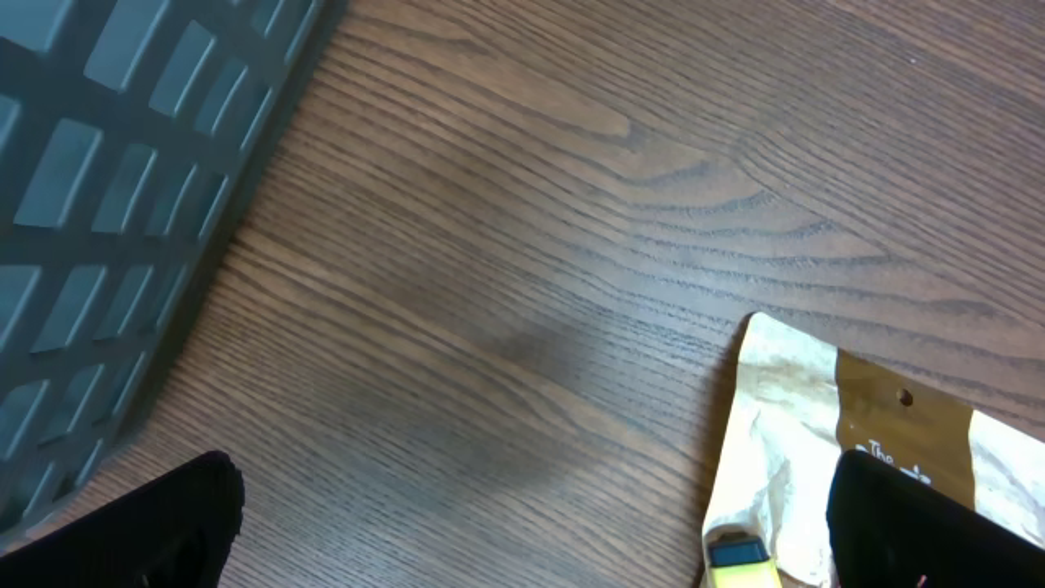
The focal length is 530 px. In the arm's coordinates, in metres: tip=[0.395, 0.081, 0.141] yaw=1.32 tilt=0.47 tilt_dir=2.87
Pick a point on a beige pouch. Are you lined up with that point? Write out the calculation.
Beige pouch: at (822, 405)
Going straight down, the gripper lands at: (520, 374)
Offset right in the picture ≈ 0.130 m
Offset up in the picture ≈ -0.011 m
Picture right, in the arm's axes = (cos(yaw), sin(yaw)) = (cos(1.32), sin(1.32)) = (0.248, 0.969)
Picture up, in the arm's axes = (-sin(yaw), cos(yaw)) = (-0.969, 0.248)
Move = offset right × picture right + offset up × picture up = 0.130 × (0.248, 0.969) + (-0.011) × (-0.969, 0.248) = (0.043, 0.123) m
New position = tip + move = (0.395, 0.081) + (0.043, 0.123) = (0.438, 0.204) m
Distance to move = √(0.043² + 0.123²) = 0.130 m
Lined up (within 0.02 m)? 0.130 ≥ 0.02, so no
